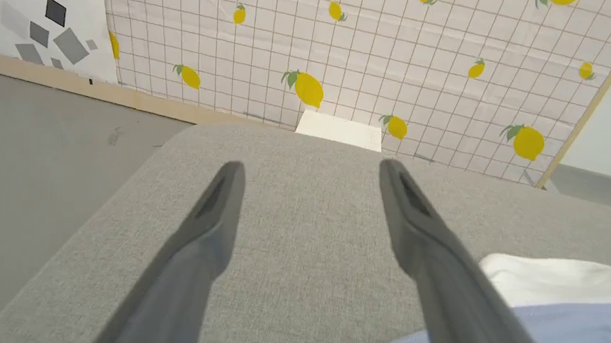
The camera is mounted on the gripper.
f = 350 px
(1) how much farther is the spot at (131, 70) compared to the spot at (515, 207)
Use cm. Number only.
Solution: 55.3
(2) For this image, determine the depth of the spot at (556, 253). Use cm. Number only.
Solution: 33.3
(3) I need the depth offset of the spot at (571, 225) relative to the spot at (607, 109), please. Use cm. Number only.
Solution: -57.2
